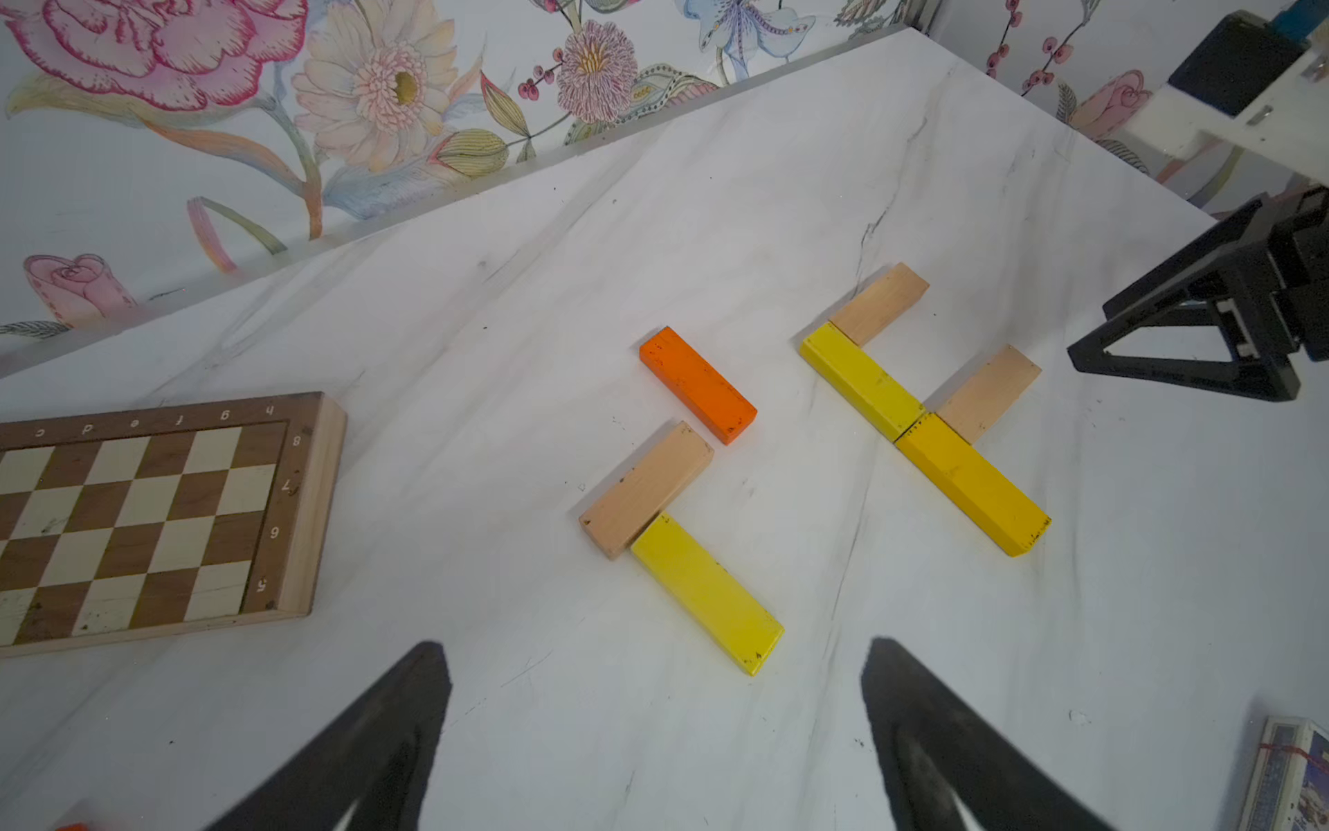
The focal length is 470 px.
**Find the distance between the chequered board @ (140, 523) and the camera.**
25 cm

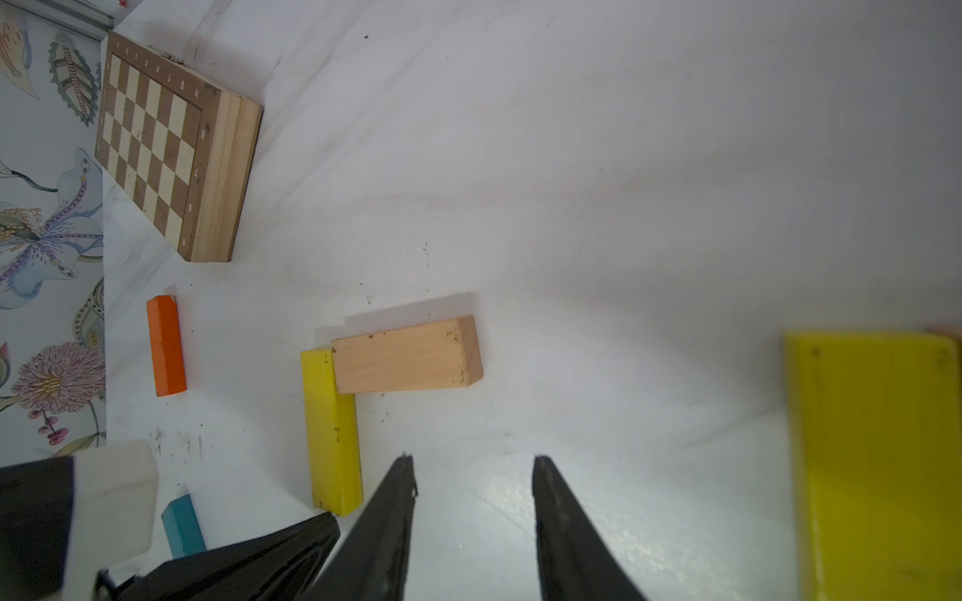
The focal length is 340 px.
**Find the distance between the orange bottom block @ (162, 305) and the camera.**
32 cm

